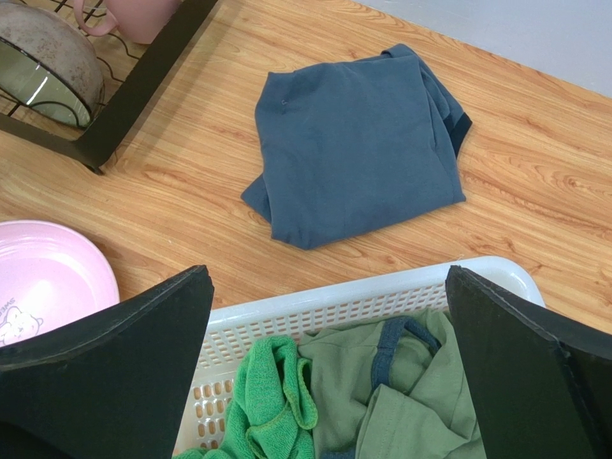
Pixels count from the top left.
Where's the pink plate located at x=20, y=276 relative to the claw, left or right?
left
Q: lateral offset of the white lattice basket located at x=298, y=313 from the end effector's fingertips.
left 25 mm
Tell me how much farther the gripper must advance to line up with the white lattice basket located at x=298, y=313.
~72 mm
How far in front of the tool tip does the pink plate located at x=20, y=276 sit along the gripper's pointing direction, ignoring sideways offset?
~132 mm
